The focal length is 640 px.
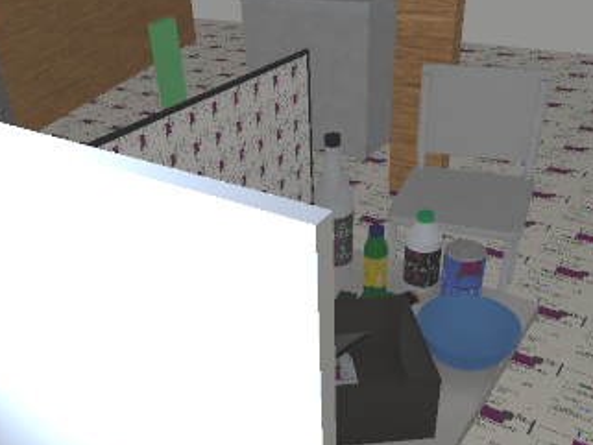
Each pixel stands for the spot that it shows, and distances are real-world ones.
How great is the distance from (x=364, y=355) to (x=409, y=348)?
0.10 meters

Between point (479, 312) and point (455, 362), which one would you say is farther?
point (479, 312)

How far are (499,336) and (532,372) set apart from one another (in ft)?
3.98

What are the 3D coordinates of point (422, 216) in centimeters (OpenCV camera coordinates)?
(22.8, -0.9, 119.2)

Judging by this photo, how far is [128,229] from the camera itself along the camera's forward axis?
488 mm

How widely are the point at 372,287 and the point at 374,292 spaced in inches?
0.70

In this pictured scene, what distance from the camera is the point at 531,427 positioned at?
6.472ft

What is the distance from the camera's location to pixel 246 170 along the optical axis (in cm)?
118.8

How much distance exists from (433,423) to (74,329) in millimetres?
554

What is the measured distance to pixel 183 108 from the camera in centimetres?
102.3

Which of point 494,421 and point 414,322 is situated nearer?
point 414,322

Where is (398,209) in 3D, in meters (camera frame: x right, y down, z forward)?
(0.349, -0.042, 2.251)

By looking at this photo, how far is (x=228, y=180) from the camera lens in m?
1.15

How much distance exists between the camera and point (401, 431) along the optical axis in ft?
3.05

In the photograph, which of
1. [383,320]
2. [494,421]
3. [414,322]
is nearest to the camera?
[414,322]

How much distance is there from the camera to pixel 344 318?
1.06 m

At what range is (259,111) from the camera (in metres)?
1.17
